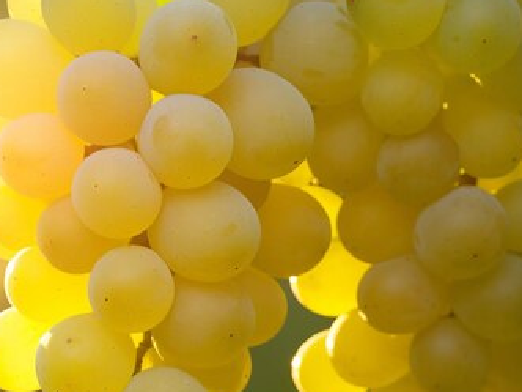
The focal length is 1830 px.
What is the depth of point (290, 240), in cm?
32.3
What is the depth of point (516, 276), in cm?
34.5
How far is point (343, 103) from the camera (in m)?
0.338
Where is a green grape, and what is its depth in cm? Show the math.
Position in the image: (264, 123)
Opposite edges: (244, 68), (283, 173)
Size in the image = sqrt((283 - 244)^2 + (173 - 68)^2) = 112 px
Actual size ≈ 1.9 cm
Depth = focal length * actual size / size in the image = 1830 * 1.9 / 112 = 31.0 cm
